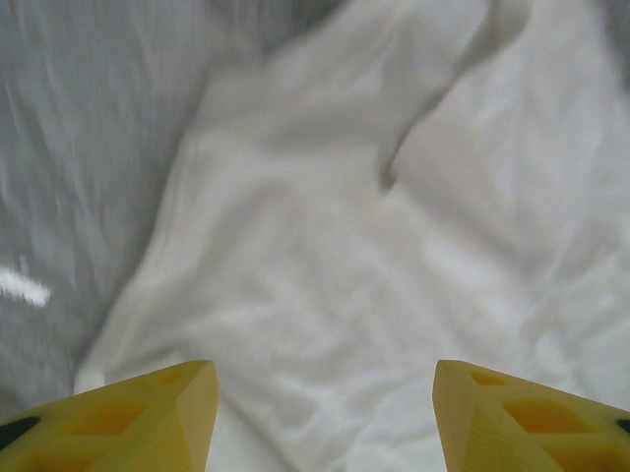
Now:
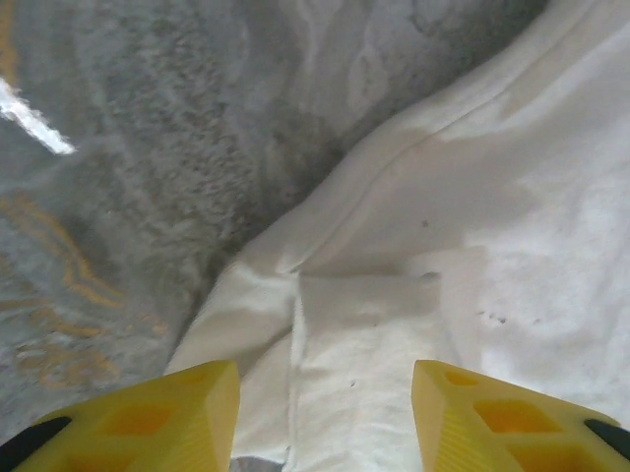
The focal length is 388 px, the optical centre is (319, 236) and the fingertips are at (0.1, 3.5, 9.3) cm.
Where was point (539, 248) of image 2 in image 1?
[263, 311]
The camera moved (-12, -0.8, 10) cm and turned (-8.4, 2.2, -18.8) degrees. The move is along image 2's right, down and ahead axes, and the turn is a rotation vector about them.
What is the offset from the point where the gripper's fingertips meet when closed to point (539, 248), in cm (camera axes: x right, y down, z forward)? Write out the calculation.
In image 1: (263, 311)
Lens distortion: small
Without the rotation = (263, 311) rotated by (8.4, -2.2, 18.8) degrees = (237, 230)
Parallax in x = 237 - 539 = -302 px
Pixels from centre = 237 - 319 = -82 px
Depth = (focal length * move right - pixels from centre * move ahead) / parallax = (388 * (-12) - (-82) * 10) / (-302) = (-4656 - (-820)) / (-302) = -3836 / (-302) = 12.7 cm
Right of the camera = (x - centre x) * depth / focal length = (539 - 319) * 12.7 / 388 = 7.2 cm
Down from the camera = (y - centre y) * depth / focal length = (248 - 236) * 12.7 / 388 = 0.4 cm
Offset = (right, down, depth) - fingertips = (7.2, 0.4, 12.7) - (0.1, 3.5, 9.3) = (7.1, -3.1, 3.4) cm
If I closed now, would that point be between the fingertips? no
